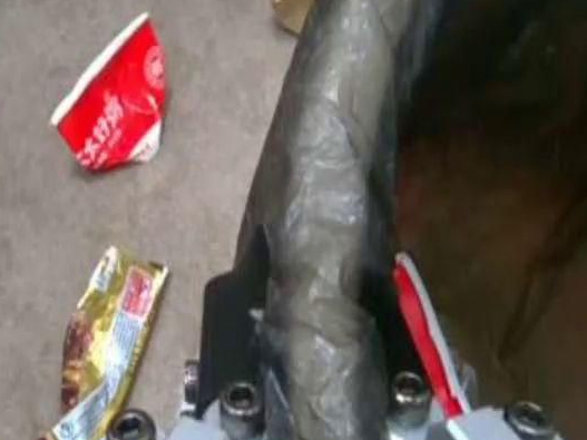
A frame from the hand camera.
Q1. What is the length of the crushed red cup at (108, 119) at its widest or tallest, whichever is longer?
A1. About 14.6 cm

Q2. Depth reading at the crushed red cup at (108, 119)?
A2. About 62.2 cm

